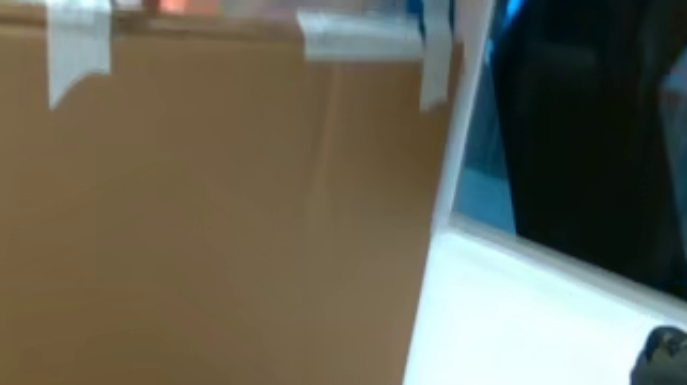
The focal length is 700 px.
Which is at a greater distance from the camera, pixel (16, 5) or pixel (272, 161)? pixel (272, 161)
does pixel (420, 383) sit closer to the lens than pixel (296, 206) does No.
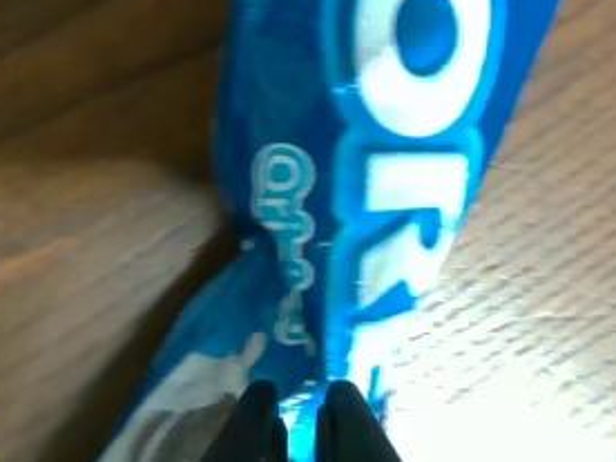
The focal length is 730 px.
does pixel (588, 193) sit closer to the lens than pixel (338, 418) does No.
